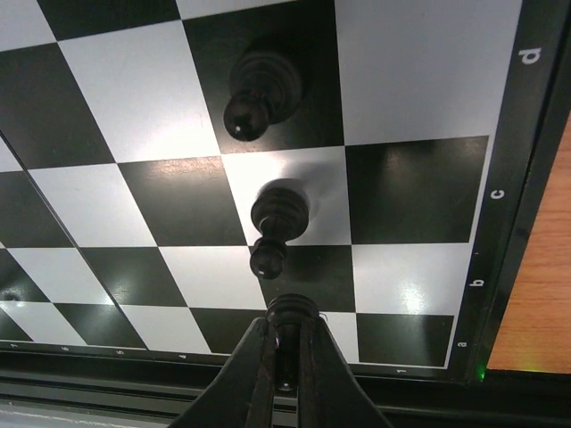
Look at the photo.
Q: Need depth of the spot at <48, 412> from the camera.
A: About 11.1 in from the camera.
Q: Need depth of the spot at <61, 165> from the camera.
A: About 4.0 in from the camera.
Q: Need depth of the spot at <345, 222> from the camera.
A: About 3.8 in from the camera.
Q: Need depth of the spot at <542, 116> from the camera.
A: About 2.9 in from the camera.
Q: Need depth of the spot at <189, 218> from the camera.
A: About 4.2 in from the camera.
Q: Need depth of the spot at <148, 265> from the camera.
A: About 4.8 in from the camera.
